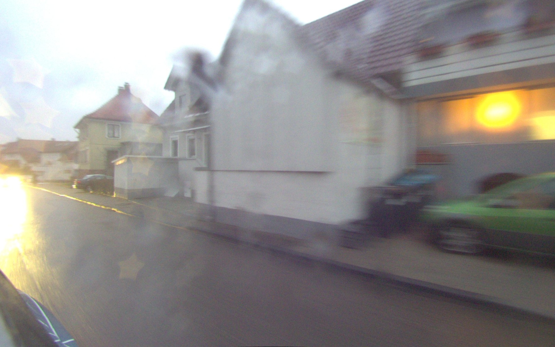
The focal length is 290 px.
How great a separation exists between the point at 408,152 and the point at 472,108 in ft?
6.26

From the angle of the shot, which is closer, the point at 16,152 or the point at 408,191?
the point at 408,191

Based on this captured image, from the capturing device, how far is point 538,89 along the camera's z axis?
268 inches

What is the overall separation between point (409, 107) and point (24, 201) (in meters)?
24.3

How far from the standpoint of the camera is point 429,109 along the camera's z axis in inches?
325

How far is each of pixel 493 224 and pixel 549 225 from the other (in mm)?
660

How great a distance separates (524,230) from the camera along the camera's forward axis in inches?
171

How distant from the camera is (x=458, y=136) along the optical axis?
25.7ft

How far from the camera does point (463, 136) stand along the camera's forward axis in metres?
7.76

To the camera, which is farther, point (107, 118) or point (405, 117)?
point (107, 118)

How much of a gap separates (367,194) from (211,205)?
4488 mm

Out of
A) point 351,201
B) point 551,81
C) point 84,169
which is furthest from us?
point 84,169

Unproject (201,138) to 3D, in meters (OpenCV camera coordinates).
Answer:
(-4.24, -1.94, 17.17)

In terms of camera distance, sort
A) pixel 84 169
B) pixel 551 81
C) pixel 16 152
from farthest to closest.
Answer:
1. pixel 16 152
2. pixel 84 169
3. pixel 551 81

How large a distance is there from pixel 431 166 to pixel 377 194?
272 cm

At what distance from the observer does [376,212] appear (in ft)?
20.4

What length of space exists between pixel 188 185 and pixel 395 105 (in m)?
11.9

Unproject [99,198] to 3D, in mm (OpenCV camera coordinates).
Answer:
(-12337, 1782, 20470)

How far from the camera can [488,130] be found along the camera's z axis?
7424 millimetres

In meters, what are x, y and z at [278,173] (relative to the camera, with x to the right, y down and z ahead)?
(0.13, 0.02, 6.64)

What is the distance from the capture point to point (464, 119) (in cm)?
784

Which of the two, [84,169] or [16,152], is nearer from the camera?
[84,169]

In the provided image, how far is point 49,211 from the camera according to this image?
13.6 m
